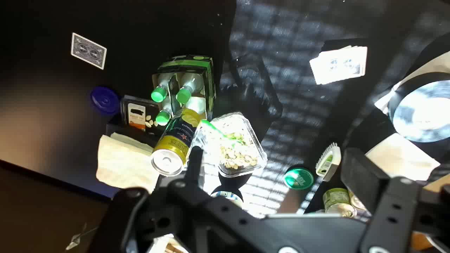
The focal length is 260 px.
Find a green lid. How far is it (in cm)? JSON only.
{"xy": [299, 178], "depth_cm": 77.7}
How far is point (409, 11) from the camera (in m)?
0.505
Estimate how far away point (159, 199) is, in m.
0.112
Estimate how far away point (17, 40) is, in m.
0.688
